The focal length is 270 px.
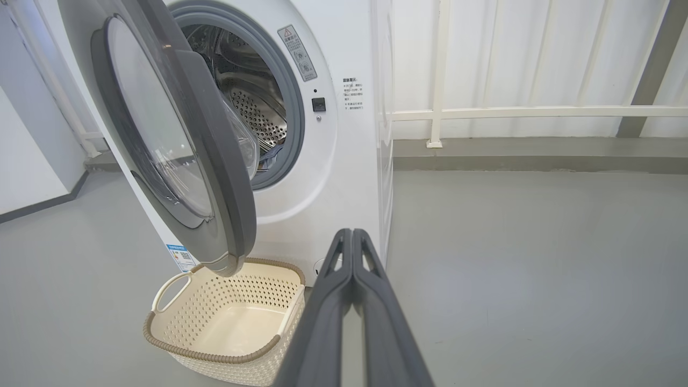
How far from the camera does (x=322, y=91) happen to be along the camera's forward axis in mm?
413

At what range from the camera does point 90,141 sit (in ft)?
4.724

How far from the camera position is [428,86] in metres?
1.124

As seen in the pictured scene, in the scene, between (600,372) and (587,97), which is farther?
(587,97)

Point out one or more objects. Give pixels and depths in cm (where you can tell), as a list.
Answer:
- drum [252, 113]: 77.4 cm
- clothes [269, 153]

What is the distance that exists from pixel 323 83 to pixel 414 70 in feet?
2.782

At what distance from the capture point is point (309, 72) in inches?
15.84

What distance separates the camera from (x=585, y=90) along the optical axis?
100.7cm

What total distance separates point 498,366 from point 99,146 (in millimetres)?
2007

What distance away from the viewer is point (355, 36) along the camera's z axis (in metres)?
0.355

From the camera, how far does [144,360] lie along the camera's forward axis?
21.15 inches

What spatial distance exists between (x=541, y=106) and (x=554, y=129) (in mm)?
192

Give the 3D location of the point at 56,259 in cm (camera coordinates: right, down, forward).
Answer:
(-98.4, 23.0, 86.1)

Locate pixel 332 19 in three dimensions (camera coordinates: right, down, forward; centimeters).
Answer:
(-1.3, -23.2, 35.0)

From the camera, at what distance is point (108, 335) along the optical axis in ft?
1.960

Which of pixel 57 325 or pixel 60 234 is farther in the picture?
pixel 60 234

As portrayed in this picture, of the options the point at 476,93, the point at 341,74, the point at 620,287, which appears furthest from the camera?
the point at 476,93

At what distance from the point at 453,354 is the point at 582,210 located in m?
0.700
